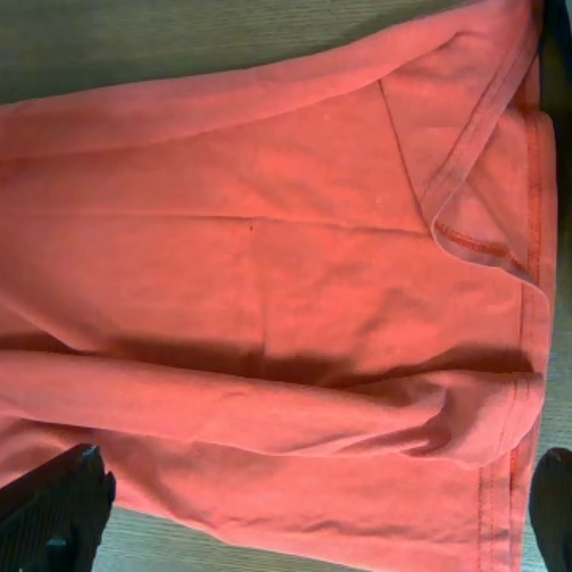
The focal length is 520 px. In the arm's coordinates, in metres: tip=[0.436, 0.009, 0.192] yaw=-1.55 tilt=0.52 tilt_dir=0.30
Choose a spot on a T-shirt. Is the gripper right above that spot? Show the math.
T-shirt: pixel (202, 272)
Spot straight below the gripper: (376, 371)
Offset right in the picture ≈ -0.104 m
Offset up in the picture ≈ 0.058 m
Picture right, in the arm's axes = (cos(yaw), sin(yaw)) = (cos(-1.55), sin(-1.55)) = (0.021, -1.000)
Picture up, in the arm's axes = (-sin(yaw), cos(yaw)) = (1.000, 0.021)
Move = offset right × picture right + offset up × picture up = -0.104 × (0.021, -1.000) + 0.058 × (1.000, 0.021) = (0.056, 0.105) m
New position = tip + move = (0.436, 0.009) + (0.056, 0.105) = (0.492, 0.114) m
Distance to move = √(0.056² + 0.105²) = 0.119 m
Lined up (within 0.02 m)? 0.119 ≥ 0.02, so no
